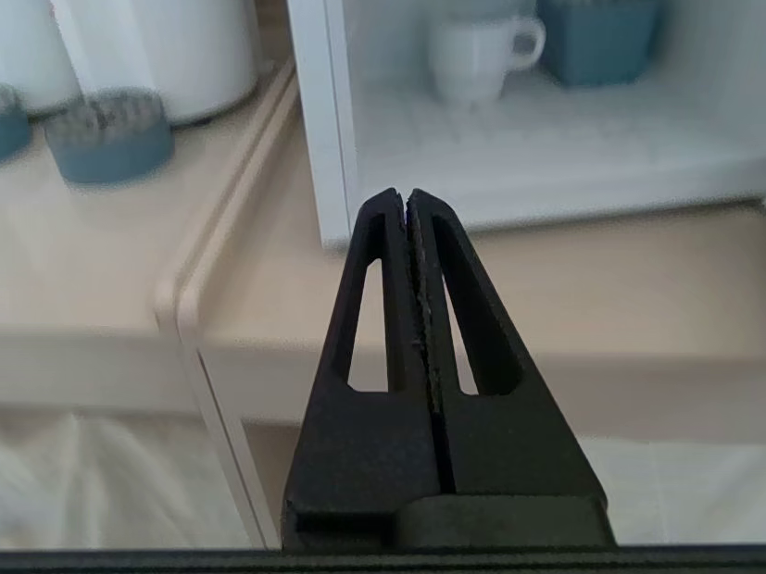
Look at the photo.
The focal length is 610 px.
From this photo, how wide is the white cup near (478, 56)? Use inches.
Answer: 3.6 inches
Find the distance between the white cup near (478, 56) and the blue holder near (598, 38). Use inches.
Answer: 4.3 inches
